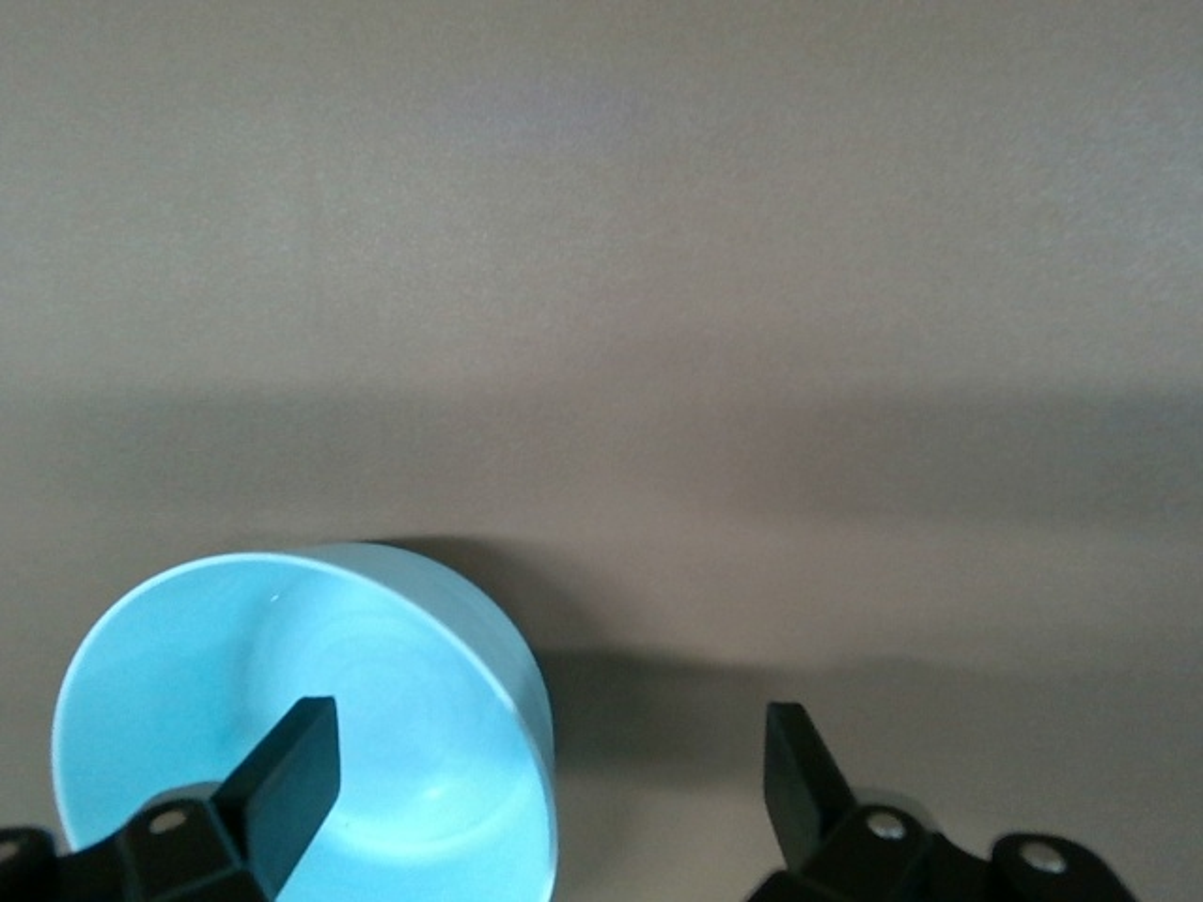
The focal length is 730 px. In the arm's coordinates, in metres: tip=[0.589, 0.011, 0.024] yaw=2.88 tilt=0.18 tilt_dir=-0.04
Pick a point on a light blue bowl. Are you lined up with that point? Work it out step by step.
Light blue bowl: at (181, 677)
Where the gripper would land: (558, 718)
Offset right in the picture ≈ -0.103 m
Offset up in the picture ≈ -0.001 m
Picture right, in the arm's axes = (cos(yaw), sin(yaw)) = (cos(2.88), sin(2.88)) = (-0.966, 0.259)
Picture up, in the arm's axes = (-sin(yaw), cos(yaw)) = (-0.259, -0.966)
Move = offset right × picture right + offset up × picture up = -0.103 × (-0.966, 0.259) + (-0.001) × (-0.259, -0.966) = (0.100, -0.026) m
Goal = tip + move = (0.589, 0.011) + (0.100, -0.026) = (0.689, -0.015) m
Distance to move = √(0.100² + (-0.026)²) = 0.103 m
Lined up (within 0.02 m)? 0.103 ≥ 0.02, so no
